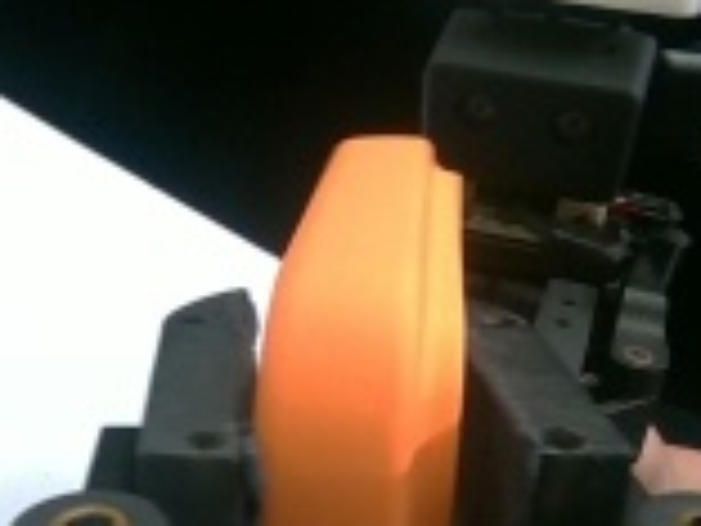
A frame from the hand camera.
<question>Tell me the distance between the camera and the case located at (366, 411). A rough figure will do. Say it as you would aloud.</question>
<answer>Eighty millimetres</answer>
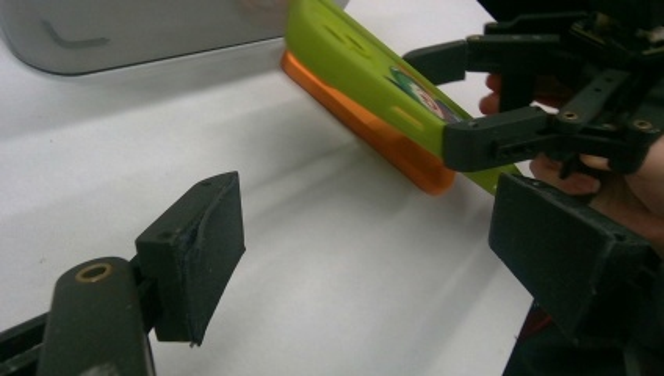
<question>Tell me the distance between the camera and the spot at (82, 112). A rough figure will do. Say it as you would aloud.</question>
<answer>One hundred sixty millimetres</answer>
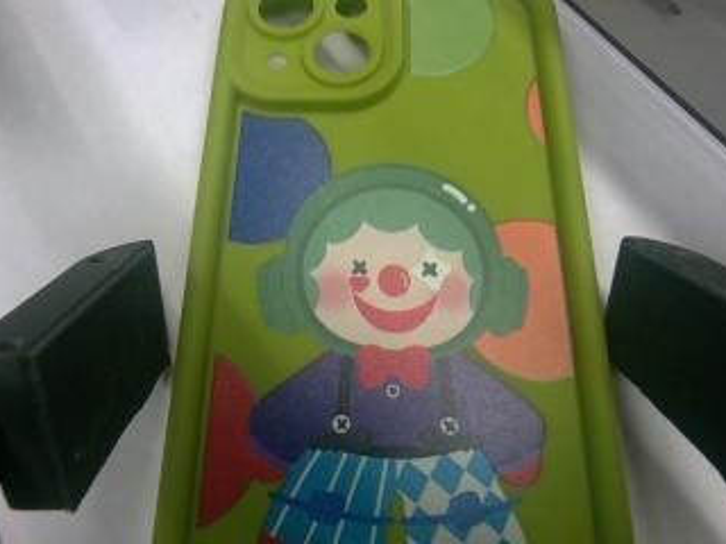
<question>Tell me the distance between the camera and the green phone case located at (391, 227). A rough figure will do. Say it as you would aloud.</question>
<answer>Ninety-five millimetres</answer>
